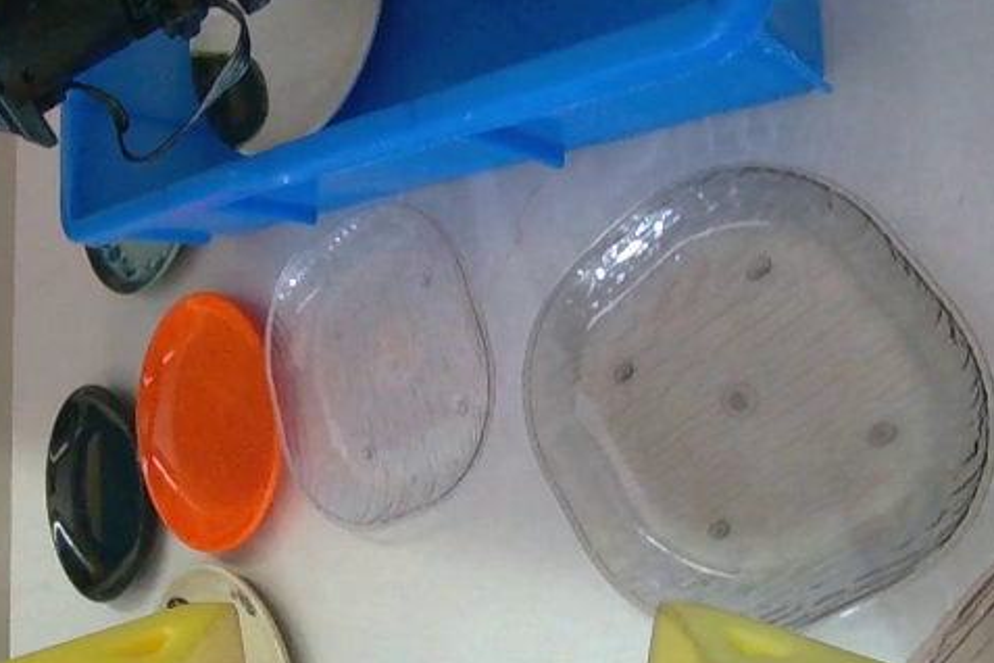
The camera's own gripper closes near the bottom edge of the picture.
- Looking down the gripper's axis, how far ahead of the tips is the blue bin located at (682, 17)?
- ~13.8 centimetres
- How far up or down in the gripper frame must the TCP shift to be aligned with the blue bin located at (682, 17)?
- 5.6 centimetres up
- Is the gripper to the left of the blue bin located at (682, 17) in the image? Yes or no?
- Yes
